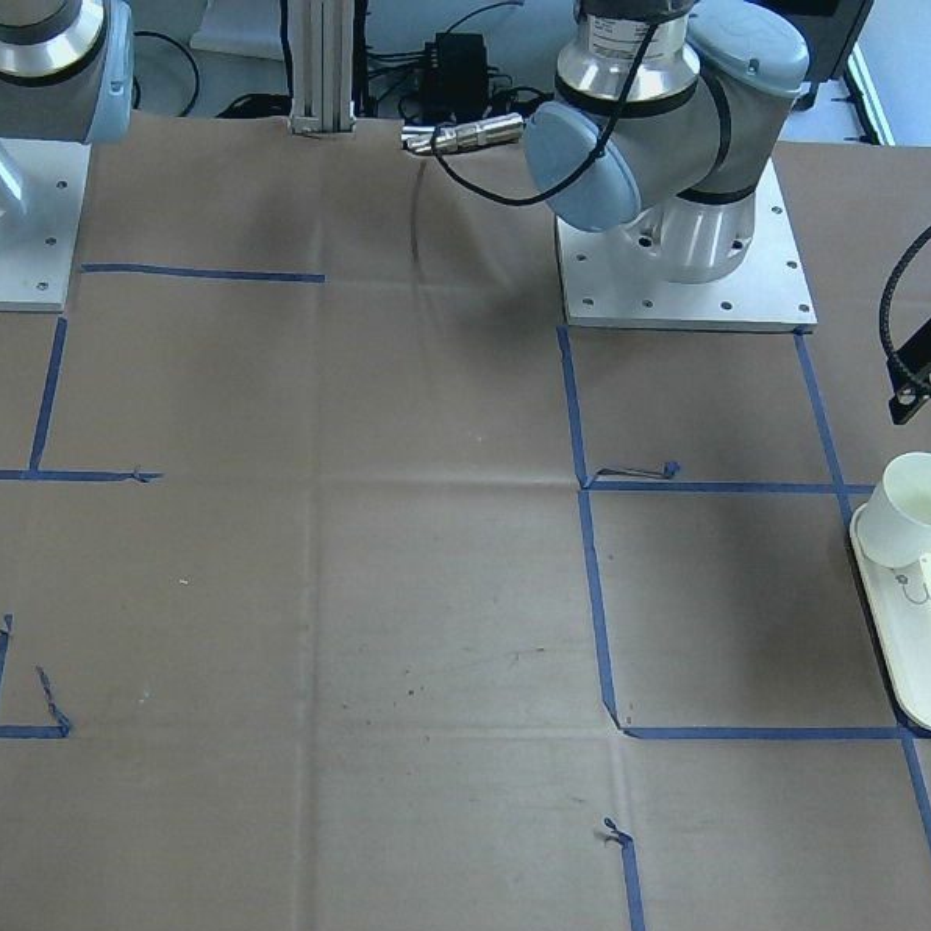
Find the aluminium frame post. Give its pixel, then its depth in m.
(322, 33), 1.090 m
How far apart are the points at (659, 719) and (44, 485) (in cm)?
56.1
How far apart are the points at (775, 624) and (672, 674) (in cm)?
10.6
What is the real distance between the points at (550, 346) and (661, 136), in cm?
23.4
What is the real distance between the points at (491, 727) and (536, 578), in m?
0.144
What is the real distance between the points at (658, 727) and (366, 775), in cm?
23.7
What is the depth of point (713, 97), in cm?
91.5
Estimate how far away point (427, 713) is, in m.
0.870
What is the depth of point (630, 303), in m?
1.086
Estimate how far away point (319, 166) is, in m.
1.162
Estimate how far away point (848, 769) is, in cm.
86.1
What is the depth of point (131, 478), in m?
0.959
